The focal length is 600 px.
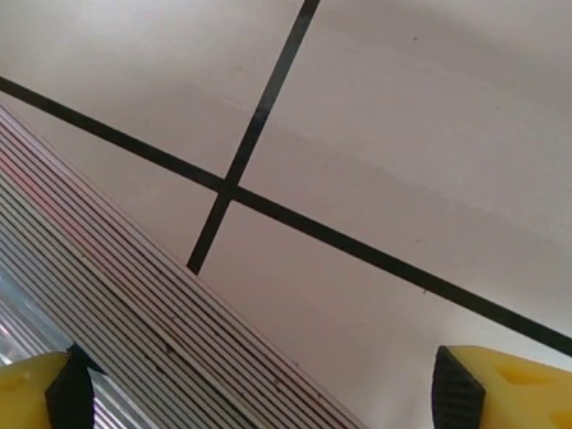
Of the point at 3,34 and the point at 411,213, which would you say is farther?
the point at 3,34

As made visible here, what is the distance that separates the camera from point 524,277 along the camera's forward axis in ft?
0.478

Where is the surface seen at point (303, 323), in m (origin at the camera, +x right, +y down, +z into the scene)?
(0.004, 0.027, 0.154)

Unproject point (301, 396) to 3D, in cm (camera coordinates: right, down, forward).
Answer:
(0.2, 2.2, 7.6)

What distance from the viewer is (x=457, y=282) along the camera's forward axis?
0.148m

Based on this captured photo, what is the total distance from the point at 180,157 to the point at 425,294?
2.83 inches

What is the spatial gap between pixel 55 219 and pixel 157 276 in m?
0.017

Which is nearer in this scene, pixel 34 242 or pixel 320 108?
pixel 34 242

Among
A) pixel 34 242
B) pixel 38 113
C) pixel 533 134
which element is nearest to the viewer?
pixel 34 242

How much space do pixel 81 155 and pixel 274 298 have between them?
0.220 ft

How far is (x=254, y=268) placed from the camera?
0.514 feet

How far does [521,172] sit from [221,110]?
0.251ft

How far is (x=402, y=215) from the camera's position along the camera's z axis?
0.495ft

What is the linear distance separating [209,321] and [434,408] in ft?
0.135

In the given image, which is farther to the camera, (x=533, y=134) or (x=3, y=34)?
(x=3, y=34)

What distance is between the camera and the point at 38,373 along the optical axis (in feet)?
0.266

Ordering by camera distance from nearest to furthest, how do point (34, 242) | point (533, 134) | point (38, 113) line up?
point (34, 242)
point (533, 134)
point (38, 113)

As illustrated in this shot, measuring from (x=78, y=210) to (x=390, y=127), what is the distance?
91 mm

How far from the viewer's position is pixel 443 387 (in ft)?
0.304

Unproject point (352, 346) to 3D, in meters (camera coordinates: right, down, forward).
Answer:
(0.016, 0.032, 0.152)

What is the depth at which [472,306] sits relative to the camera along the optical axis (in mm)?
148

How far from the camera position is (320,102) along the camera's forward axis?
0.155m

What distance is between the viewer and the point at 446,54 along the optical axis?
0.491 feet
